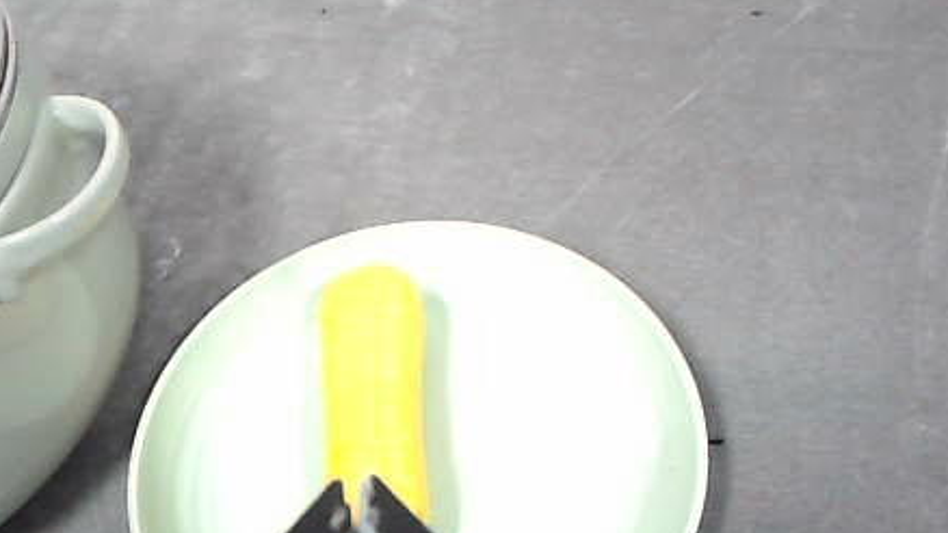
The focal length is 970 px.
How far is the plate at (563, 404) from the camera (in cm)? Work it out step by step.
Actual size ≈ 19.9 cm
Opposite edges: (146, 410), (706, 462)
Size in pixels = √((706 − 146)² + (462 − 410)²) = 562 px
Distance = focal length × actual size / size in pixels = 970 × 19.9 / 562 = 34.3 cm
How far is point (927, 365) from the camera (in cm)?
35.0
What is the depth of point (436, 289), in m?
0.400
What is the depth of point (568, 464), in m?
0.346
